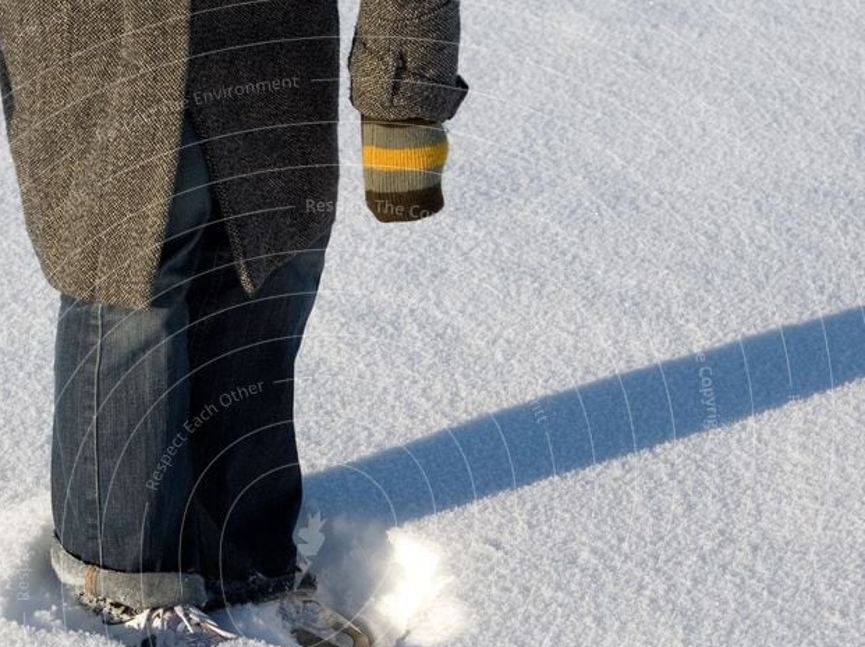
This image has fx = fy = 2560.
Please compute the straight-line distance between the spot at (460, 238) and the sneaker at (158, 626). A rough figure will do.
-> 4 feet.
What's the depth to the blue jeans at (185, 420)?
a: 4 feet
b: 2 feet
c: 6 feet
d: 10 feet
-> d
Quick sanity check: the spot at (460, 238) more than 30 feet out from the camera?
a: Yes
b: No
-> b
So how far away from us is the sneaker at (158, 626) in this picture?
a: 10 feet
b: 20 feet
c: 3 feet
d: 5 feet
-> a
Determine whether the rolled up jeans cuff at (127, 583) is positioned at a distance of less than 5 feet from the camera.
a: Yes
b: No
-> b
